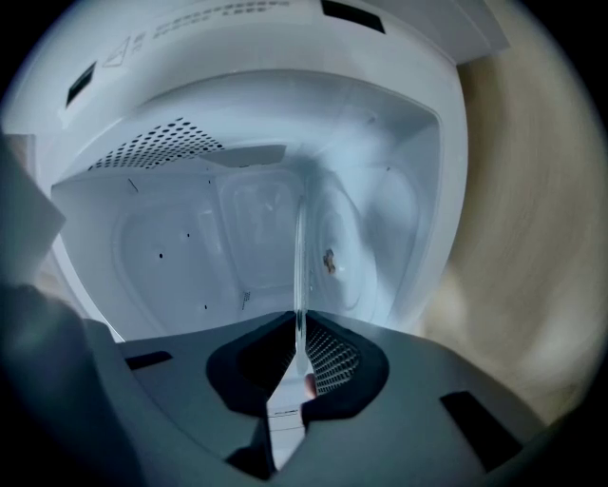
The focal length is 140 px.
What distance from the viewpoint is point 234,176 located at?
0.240m

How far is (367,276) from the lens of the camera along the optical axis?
12.2 centimetres

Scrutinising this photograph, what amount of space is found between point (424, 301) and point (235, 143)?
0.166 meters

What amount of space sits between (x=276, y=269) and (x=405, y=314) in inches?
11.58

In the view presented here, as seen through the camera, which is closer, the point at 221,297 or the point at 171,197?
the point at 171,197

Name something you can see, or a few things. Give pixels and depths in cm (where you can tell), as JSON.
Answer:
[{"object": "clear round glass turntable plate", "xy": [298, 262]}, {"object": "small brownish drive hub", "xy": [329, 259], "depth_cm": 20.3}]

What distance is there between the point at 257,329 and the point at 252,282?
11.16 inches

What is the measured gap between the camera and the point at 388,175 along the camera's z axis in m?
0.076

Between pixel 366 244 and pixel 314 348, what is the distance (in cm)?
9.3

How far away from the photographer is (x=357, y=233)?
128 mm

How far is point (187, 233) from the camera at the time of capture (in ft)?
0.571

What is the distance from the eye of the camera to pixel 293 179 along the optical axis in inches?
10.25

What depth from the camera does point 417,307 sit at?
0.078 m

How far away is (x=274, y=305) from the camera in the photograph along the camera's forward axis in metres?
0.317

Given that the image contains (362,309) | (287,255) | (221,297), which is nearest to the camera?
(362,309)

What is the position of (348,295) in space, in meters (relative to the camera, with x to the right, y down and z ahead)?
(0.059, 0.071, 0.174)

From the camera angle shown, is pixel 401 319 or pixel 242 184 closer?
pixel 401 319

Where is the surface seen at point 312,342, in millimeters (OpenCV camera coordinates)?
(7, 79, 96)
